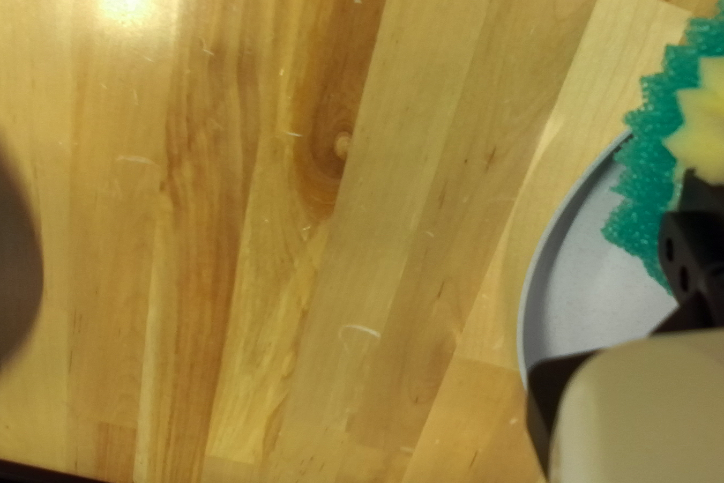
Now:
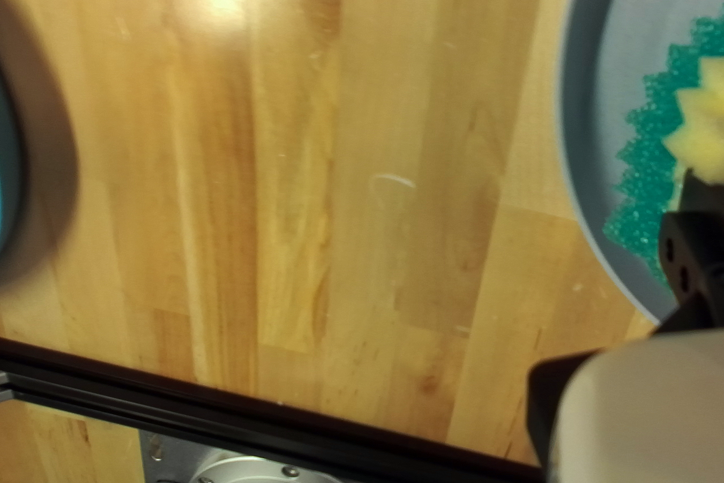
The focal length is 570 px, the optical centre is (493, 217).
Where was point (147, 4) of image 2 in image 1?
[146, 172]
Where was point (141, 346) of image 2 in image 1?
[79, 453]
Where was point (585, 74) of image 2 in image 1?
[540, 275]
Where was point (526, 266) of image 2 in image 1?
[470, 403]
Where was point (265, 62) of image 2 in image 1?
[256, 229]
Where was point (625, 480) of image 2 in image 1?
on the gripper
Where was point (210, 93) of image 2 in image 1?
[196, 247]
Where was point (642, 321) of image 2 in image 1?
hidden
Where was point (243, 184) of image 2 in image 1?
[215, 323]
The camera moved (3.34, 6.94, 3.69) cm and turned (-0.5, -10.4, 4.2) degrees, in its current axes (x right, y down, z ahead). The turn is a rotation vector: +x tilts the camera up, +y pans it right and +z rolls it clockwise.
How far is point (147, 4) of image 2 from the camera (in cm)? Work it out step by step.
Same point in image 1: (146, 172)
Lens distortion: small
Without the rotation = (146, 172) rotated by (0.5, 10.4, -4.2) degrees = (273, 191)
Parallax in y = 191 - 4 = 187 px
Pixels from centre = 191 - 217 = -26 px
Depth = (focal length · move down - pixels from centre · move ahead) / parallax = (570 · 6.94 - (-26) · 3.69) / 187 = (3955.8 - (-95.94)) / 187 = 4051.74 / 187 = 21.7 cm
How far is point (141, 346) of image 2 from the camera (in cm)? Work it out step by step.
Same point in image 1: (79, 453)
Lens distortion: small
Without the rotation = (79, 453) rotated by (0.5, 10.4, -4.2) degrees = (237, 447)
Parallax in y = 447 - 346 = 101 px
Pixels from centre = 447 - 217 = 230 px
Depth = (focal length · move down - pixels from centre · move ahead) / parallax = (570 · 6.94 - 230 · 3.69) / 101 = (3955.8 - 848.7) / 101 = 3107.1 / 101 = 30.8 cm
